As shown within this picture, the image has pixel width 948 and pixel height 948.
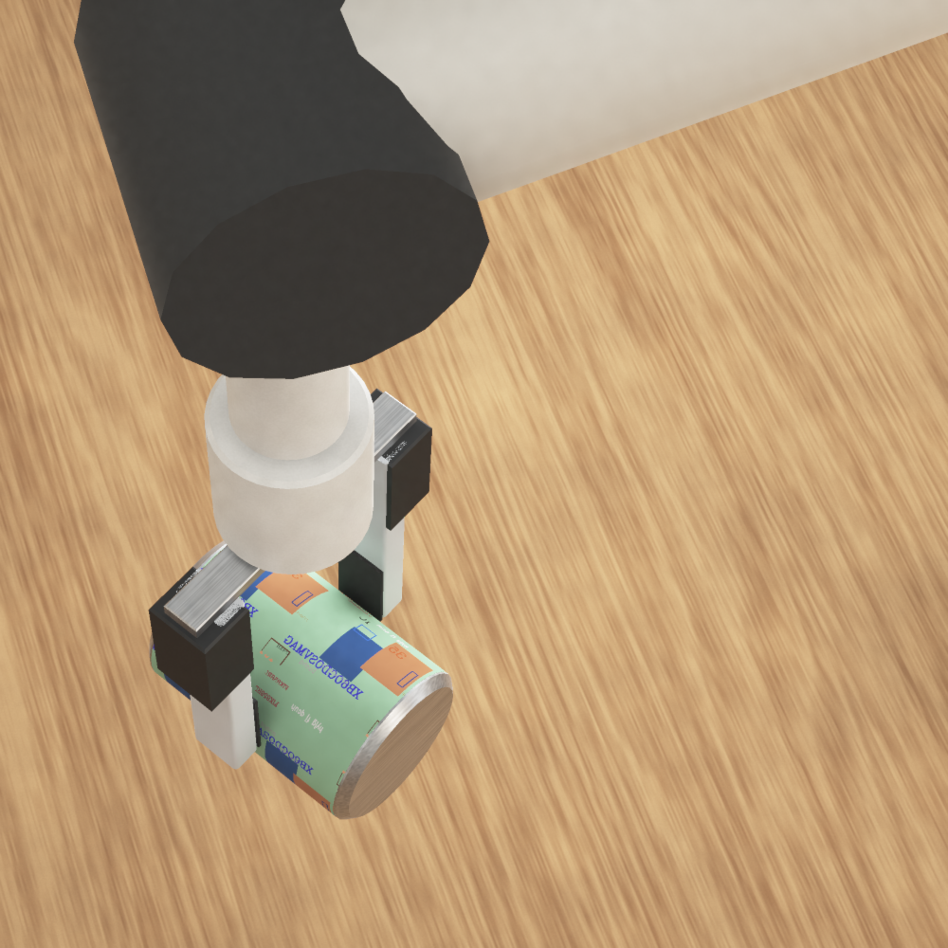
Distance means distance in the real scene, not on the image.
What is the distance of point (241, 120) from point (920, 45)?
3.275 ft

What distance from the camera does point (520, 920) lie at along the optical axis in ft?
4.100

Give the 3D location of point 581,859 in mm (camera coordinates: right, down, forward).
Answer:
(57, 204, 1268)

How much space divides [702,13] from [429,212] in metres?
0.094

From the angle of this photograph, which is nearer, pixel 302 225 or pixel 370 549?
pixel 302 225

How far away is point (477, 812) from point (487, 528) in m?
0.174

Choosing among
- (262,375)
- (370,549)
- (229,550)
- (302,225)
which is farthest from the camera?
(370,549)

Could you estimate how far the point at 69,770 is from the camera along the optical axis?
1283 millimetres

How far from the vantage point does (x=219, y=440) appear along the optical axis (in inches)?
32.15

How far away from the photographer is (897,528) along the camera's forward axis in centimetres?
137.7

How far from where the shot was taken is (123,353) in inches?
55.79

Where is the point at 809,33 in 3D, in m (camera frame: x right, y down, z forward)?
(0.094, -0.124, 0.673)

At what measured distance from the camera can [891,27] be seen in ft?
2.229

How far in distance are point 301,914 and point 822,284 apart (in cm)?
50.6

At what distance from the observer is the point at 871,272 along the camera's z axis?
1.467 meters

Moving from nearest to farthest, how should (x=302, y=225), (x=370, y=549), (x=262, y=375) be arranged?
1. (x=302, y=225)
2. (x=262, y=375)
3. (x=370, y=549)

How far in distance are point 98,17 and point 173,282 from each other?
0.091 meters

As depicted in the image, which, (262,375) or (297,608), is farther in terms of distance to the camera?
(297,608)

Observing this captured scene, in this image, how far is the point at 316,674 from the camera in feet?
3.137

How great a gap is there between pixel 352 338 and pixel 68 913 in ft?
2.059

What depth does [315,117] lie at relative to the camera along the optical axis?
2.108ft

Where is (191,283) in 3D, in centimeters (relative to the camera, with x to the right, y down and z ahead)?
(-7.7, -5.2, 65.3)
